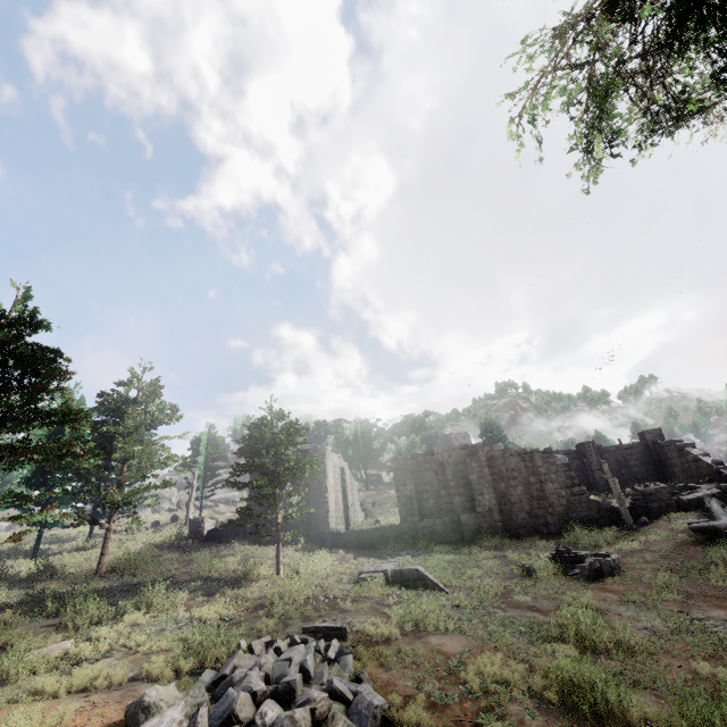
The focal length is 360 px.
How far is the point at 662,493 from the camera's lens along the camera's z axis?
20641 millimetres

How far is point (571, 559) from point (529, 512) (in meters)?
7.53

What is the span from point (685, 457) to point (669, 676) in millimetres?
23920

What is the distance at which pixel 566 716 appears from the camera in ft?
20.0

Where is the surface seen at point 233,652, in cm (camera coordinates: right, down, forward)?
(-318, 708, 890)

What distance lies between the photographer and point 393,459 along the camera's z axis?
25734mm

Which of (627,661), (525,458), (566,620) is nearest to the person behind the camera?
(627,661)

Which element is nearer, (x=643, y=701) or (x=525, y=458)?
(x=643, y=701)

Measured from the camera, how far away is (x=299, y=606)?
37.7 ft

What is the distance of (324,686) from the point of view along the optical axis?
684cm

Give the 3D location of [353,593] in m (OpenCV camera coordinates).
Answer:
(-0.33, 7.97, 12.60)

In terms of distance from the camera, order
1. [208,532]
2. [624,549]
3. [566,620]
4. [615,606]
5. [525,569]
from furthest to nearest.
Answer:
[208,532]
[624,549]
[525,569]
[615,606]
[566,620]

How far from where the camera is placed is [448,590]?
14.4m

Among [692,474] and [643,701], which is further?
[692,474]

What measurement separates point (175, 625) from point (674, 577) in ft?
53.4

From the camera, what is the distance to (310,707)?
17.9 feet

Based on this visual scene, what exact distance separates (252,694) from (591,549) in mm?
17711

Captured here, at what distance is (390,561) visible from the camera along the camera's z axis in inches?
683

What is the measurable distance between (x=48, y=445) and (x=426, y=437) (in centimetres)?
6157

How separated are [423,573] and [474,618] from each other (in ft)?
11.6

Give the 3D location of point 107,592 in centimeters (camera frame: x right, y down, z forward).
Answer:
(-958, 856, 1359)

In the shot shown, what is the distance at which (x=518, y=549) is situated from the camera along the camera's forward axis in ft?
63.2

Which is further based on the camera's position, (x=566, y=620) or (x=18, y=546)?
(x=18, y=546)
